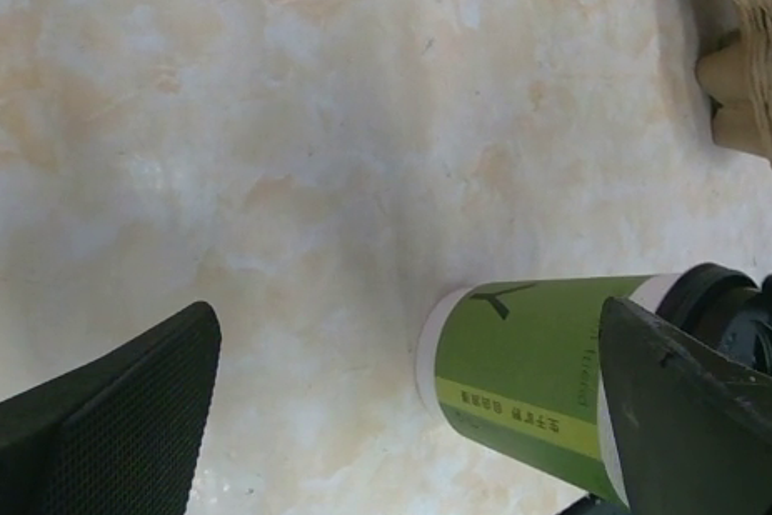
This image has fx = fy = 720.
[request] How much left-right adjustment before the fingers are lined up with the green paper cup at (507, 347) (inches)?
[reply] 1.4 in to the right, roughly.
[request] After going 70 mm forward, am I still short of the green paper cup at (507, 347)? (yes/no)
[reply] No
